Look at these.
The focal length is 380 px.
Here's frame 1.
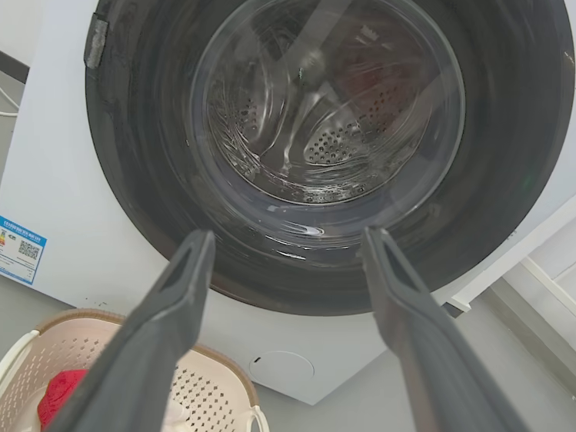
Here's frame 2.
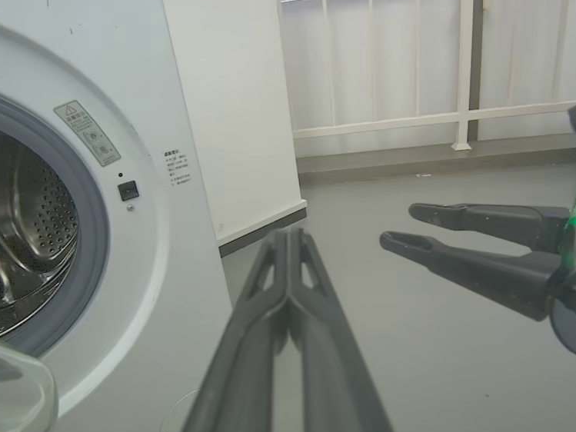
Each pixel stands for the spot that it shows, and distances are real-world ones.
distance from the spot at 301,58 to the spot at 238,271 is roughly 120.9 cm
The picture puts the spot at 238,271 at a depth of 114.5 cm.
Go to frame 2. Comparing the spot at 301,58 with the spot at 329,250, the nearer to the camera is the spot at 329,250.
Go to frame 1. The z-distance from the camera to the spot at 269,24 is 38.7 cm.
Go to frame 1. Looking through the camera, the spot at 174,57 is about 37.9 cm away.
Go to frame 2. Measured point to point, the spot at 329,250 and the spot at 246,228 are 30.3 cm apart.
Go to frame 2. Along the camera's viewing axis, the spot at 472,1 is 156.8 cm out.
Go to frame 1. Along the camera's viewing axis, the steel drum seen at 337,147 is 47.7 cm out.
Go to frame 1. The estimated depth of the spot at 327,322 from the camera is 58.3 cm.
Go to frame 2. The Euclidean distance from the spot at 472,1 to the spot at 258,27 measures 101.6 cm.
